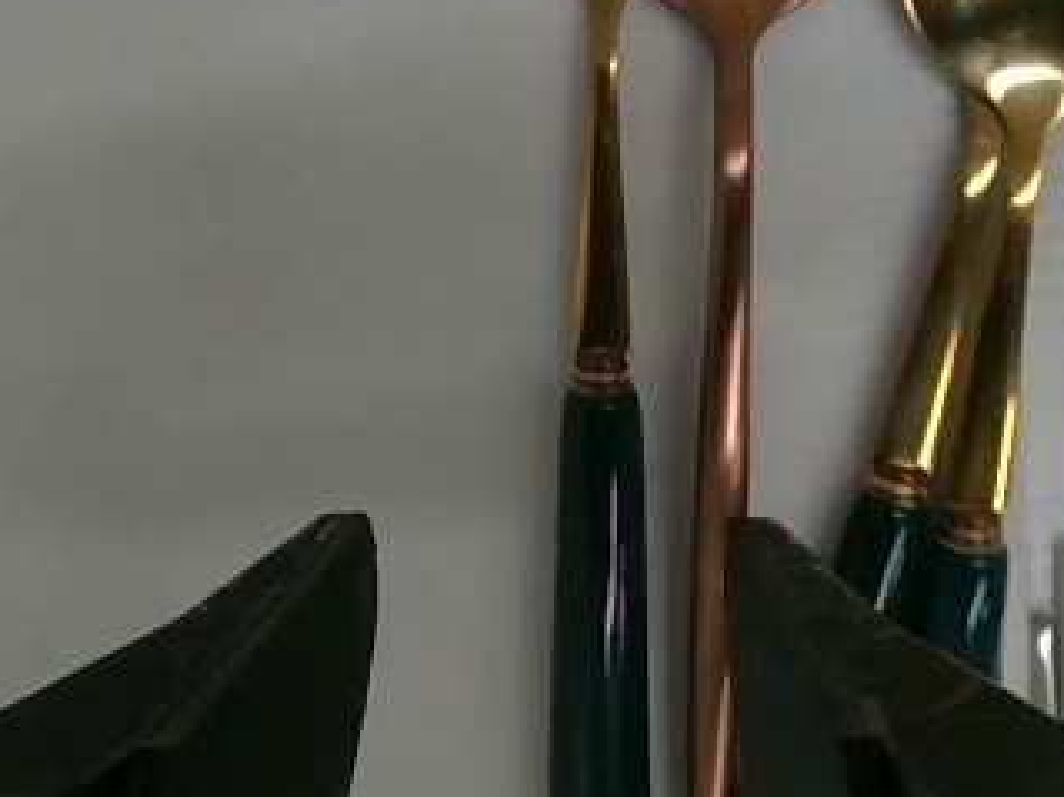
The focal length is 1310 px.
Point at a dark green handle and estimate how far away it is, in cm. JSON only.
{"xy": [598, 631], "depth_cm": 18.2}
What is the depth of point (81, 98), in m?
0.17
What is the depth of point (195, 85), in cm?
17.0
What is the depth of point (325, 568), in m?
0.13
